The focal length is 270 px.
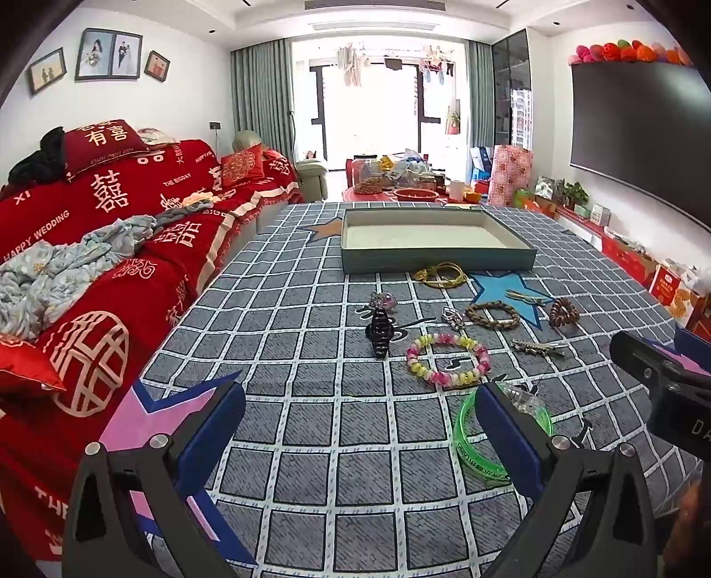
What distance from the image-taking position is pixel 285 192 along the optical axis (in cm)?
204.4

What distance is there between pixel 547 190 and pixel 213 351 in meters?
3.081

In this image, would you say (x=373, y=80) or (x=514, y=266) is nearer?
(x=514, y=266)

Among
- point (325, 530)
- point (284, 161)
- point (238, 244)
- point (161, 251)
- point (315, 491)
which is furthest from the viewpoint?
point (284, 161)

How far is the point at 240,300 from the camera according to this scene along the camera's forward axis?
32.4 centimetres

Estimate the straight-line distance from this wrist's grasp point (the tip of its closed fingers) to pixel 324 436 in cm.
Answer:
7.3

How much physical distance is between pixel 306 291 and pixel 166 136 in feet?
6.469

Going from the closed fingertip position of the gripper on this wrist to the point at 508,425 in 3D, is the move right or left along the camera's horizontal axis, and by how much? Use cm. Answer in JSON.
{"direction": "right", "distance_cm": 4.9}

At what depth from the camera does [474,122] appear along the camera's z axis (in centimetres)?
277.5

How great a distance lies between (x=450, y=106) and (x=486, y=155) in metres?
1.758

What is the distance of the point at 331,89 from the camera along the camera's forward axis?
3.580 m

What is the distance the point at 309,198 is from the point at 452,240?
246.5cm

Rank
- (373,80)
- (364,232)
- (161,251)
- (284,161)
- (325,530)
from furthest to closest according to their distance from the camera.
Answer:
(373,80), (284,161), (161,251), (364,232), (325,530)

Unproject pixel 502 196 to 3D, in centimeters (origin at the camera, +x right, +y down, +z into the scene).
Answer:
(148.6, -110.9, 239.7)

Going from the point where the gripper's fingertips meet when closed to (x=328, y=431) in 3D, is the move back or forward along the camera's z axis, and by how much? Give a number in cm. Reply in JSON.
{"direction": "forward", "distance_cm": 4.5}

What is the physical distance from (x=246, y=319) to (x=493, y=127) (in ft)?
12.769

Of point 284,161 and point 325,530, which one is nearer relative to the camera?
point 325,530

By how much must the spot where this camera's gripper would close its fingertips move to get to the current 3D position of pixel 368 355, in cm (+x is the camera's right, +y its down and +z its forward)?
(0.9, 1.0, 10.6)

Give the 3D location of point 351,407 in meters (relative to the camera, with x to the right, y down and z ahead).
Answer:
(-0.005, 0.075, 0.192)

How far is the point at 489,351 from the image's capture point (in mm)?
231

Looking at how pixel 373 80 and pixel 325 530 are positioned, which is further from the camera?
pixel 373 80

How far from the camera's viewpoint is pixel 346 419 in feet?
0.602

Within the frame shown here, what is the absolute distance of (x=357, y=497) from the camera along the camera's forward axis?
0.133 metres

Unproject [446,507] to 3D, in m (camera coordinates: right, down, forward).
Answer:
(0.052, 0.119, 0.122)

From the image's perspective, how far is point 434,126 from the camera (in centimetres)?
398.8

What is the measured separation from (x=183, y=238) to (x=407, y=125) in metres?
4.453

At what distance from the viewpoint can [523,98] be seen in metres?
1.928
